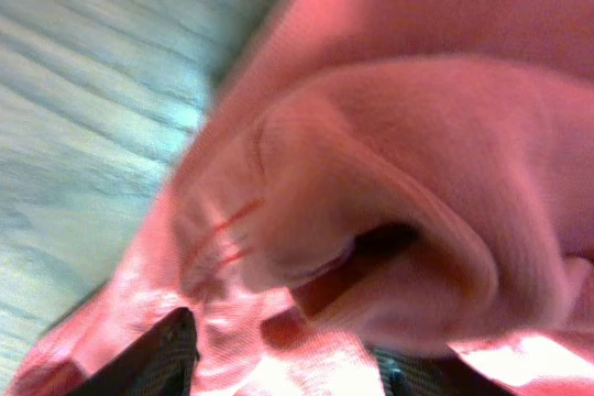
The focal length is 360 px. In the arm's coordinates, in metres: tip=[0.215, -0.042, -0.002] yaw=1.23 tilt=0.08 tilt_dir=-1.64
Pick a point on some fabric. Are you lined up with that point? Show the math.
Fabric: at (394, 210)
Spot straight below the gripper: (283, 310)
Gap right in the picture ≈ 0.022 m
Gap up in the picture ≈ 0.041 m
Picture right, in the arm's axes = (cos(yaw), sin(yaw)) = (cos(1.23), sin(1.23)) = (0.334, 0.942)
Picture up, in the arm's axes = (-sin(yaw), cos(yaw)) = (-0.942, 0.334)
Move = gap right * picture right + gap up * picture up = 0.022 * (0.334, 0.942) + 0.041 * (-0.942, 0.334) = (-0.031, 0.034) m
New position = tip + move = (0.215, -0.042) + (-0.031, 0.034) = (0.184, -0.008) m
Length of the move = sqrt((-0.031)^2 + 0.034^2) = 0.046 m
Lined up (within 0.02 m)? 0.046 >= 0.02, so no
